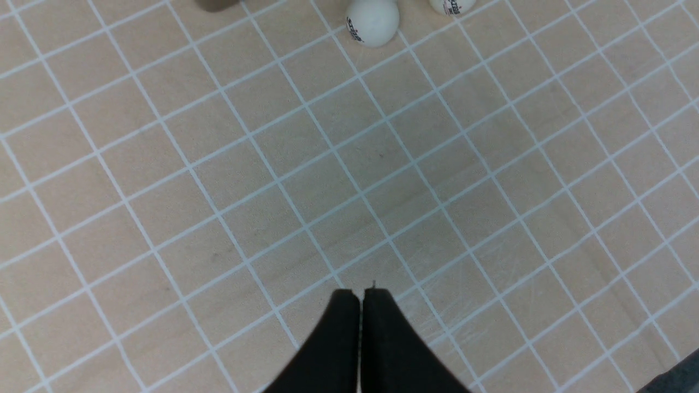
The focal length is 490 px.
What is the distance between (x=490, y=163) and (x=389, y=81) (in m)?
0.101

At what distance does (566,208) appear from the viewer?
38.6 cm

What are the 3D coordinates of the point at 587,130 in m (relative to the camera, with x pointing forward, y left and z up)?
(0.399, -0.190, 0.058)

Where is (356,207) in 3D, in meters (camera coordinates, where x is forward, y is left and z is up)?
(0.361, -0.004, -0.003)

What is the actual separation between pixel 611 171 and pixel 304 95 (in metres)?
0.251

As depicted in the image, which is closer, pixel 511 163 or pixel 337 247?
pixel 337 247

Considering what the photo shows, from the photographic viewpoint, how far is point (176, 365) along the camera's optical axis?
325 millimetres

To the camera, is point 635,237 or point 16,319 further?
point 635,237

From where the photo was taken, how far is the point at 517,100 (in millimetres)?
395

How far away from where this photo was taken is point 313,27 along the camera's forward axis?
0.380 m

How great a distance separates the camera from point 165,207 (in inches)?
13.45

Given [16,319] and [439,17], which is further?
[439,17]

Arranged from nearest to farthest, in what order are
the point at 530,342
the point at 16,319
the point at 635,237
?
1. the point at 16,319
2. the point at 530,342
3. the point at 635,237

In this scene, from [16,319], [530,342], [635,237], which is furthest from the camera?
[635,237]

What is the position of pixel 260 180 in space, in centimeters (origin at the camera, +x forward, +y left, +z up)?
(35.4, 6.5, 1.6)

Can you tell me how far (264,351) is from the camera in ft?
1.098

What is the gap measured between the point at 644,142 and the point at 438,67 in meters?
0.181

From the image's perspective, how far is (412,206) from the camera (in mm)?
368

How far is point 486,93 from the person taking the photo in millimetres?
392

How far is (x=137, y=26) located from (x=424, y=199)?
0.803 feet

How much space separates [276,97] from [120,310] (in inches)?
7.16

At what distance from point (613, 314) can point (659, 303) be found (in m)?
0.041

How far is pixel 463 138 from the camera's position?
1.255 feet
